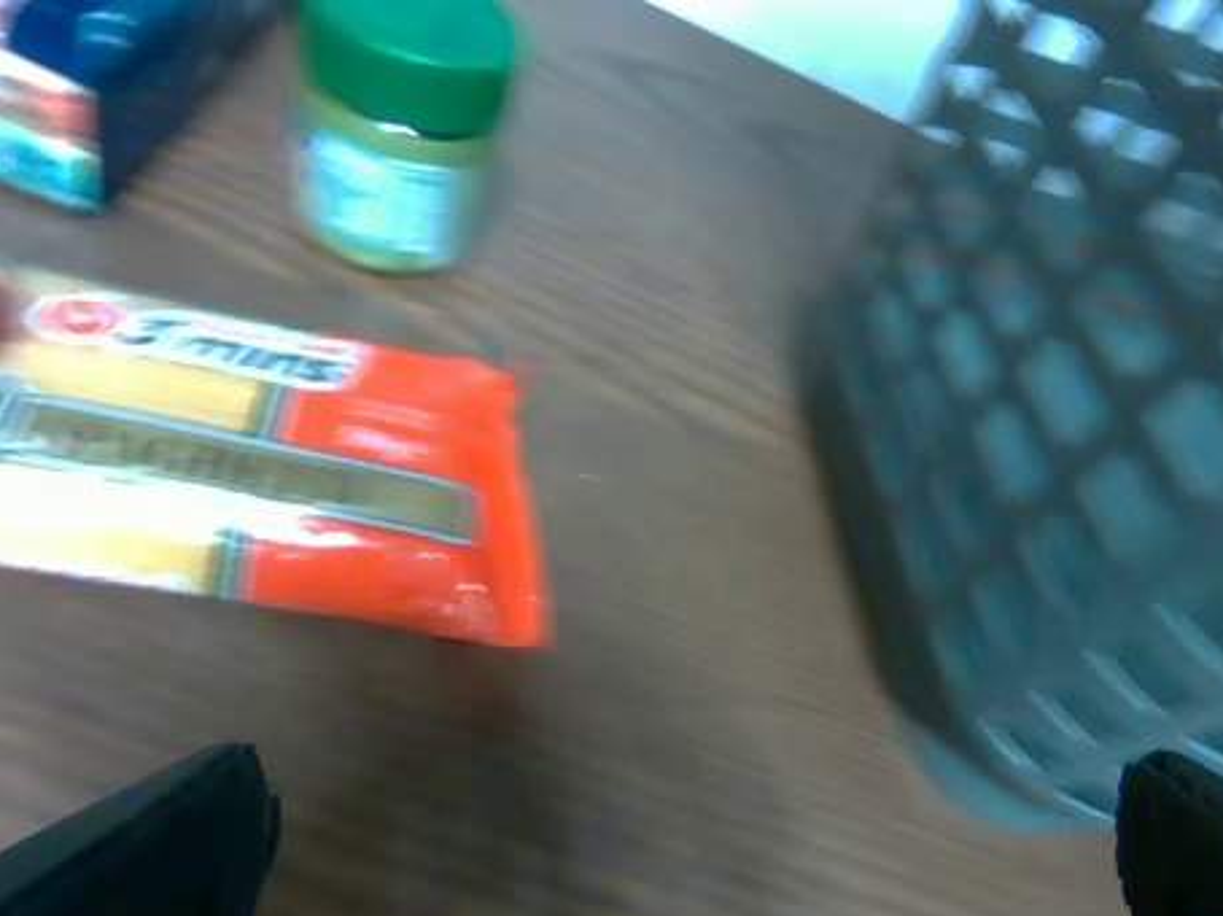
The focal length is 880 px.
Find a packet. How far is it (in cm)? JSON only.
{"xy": [90, 432], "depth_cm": 20.1}
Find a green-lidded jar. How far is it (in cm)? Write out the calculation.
Location: (408, 57)
Opposite edges: (297, 136), (494, 136)
Span in pixels = 494 − 297 = 197 px
Actual span ≈ 6.1 cm
Depth = focal length × actual span ÷ span in pixels = 880 × 6.1 ÷ 197 = 27.2 cm
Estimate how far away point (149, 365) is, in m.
0.216
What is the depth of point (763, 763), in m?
0.253
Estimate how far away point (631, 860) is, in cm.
22.1
